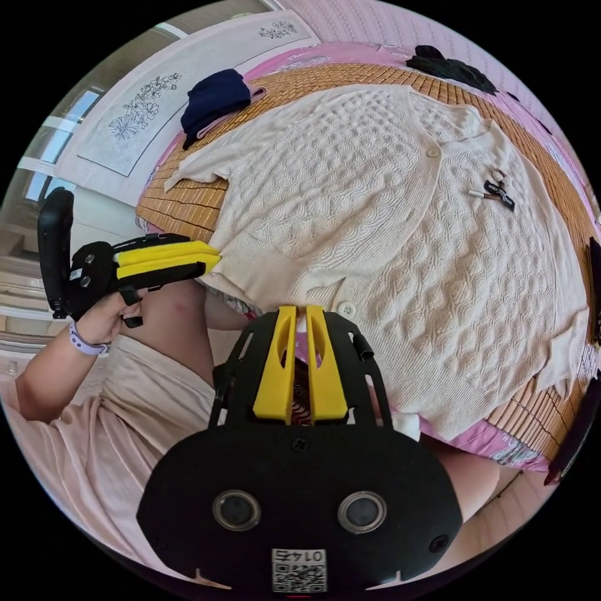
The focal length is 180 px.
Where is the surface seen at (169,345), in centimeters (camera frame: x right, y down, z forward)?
(-18.8, 5.5, 20.7)

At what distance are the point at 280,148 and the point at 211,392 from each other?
35.0cm

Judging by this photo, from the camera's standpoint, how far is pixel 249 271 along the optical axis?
173mm

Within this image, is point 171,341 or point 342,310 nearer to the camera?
point 342,310

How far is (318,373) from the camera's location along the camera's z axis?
0.237ft

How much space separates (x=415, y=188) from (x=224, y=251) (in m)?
0.210

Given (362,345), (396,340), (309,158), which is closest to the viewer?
(362,345)

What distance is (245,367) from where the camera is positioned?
0.073 meters

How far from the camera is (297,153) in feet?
0.556

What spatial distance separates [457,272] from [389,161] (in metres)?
0.128

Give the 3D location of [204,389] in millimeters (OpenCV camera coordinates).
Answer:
(-132, 114, 205)

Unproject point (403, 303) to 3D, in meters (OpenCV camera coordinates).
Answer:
(0.081, -0.002, 0.125)

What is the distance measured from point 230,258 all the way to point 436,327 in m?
0.208

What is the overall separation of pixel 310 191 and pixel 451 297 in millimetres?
165

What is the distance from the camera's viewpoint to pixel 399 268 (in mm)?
127

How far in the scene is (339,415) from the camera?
2.23 inches

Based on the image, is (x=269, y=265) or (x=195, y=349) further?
(x=195, y=349)

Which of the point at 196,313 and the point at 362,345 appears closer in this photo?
the point at 362,345

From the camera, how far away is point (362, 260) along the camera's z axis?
134 millimetres

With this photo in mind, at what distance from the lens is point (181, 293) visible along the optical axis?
26.5 cm

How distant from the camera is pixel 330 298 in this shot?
14.5 centimetres

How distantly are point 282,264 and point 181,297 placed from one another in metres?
0.215

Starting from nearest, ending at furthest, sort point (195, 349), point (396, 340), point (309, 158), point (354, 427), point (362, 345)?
point (354, 427)
point (362, 345)
point (396, 340)
point (309, 158)
point (195, 349)
